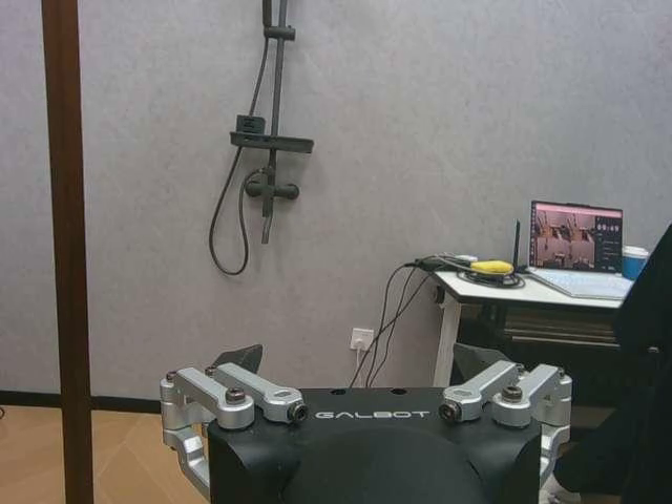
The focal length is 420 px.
How far does point <108, 210> lie from the point of view of this shot? Measure in feet. Roughly is fine. Reply in plain English.
5 feet or so.
What's the depth to point <629, 441>? Measure in feet. Roughly is fine. Reply in plain English.
I'd estimate 3 feet.
What depth does the camera see point <174, 194> at? Measure in feet. Roughly is fine. Reply in plain English.
Roughly 5 feet.
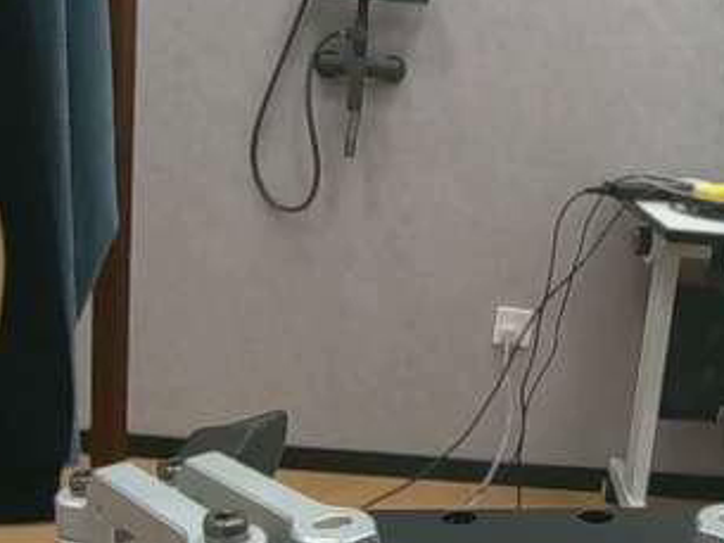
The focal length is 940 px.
How far does point <274, 3> lie from the point of view of this shot? Measure in feet. Roughly is fine. Reply in plain English.
6 feet or so.
What's the depth to point <293, 359>? Measure in feet. Roughly is fine. Reply in plain English.
I'd estimate 7 feet.
What depth does the camera see point <551, 96> at? Measure in feet. Roughly is fine. Reply in plain English.
Roughly 6 feet.
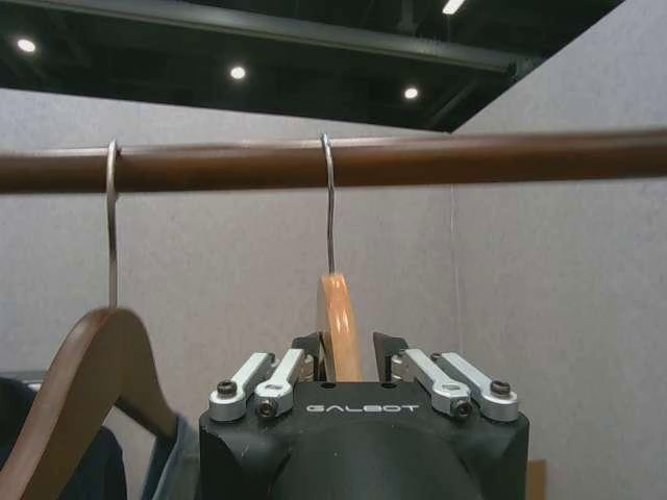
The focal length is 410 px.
How far does point <202, 370> lie from the point of view of this shot? Measure in feet. Roughly is fine. Reply in plain English.
5 feet or so.
What's the depth to point <623, 276>? Measure in feet. Roughly is fine. Reply in plain English.
I'd estimate 3 feet.
What depth does the camera see point <494, 257> at? Measure in feet. Roughly is fine. Reply in plain English.
Roughly 5 feet.
